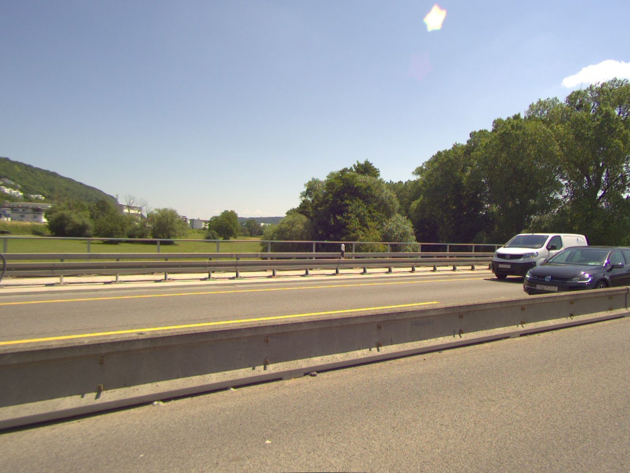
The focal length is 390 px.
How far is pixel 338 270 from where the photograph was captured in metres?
15.1

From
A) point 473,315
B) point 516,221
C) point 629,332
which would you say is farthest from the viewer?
point 516,221

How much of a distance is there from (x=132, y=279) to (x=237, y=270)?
3604mm

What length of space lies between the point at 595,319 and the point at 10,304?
37.4 feet

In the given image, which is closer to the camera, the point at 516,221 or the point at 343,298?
the point at 343,298

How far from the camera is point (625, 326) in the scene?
6.71m

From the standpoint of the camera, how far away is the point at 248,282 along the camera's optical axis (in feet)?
39.5

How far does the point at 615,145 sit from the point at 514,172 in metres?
25.9

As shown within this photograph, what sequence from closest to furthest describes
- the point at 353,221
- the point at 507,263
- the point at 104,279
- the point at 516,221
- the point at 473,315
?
1. the point at 473,315
2. the point at 104,279
3. the point at 507,263
4. the point at 353,221
5. the point at 516,221

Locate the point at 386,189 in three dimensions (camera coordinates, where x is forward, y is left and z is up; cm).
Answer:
(6748, -1259, 797)

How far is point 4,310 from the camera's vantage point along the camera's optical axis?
735 centimetres

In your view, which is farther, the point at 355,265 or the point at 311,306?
the point at 355,265

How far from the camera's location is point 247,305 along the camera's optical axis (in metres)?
8.10

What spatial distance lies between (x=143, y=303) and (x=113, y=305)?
580 millimetres

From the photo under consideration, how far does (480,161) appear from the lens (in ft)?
227

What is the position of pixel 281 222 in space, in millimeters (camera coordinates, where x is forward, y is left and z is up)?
(62647, 5352, 2134)

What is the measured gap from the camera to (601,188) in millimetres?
51569

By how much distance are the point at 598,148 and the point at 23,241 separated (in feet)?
187

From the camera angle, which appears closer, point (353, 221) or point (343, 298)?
point (343, 298)

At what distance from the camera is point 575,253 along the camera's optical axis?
1157 centimetres

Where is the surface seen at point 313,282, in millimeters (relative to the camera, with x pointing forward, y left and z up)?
(12104, 38, -1390)

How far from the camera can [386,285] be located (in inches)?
463

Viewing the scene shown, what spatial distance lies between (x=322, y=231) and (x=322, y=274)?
1808 inches
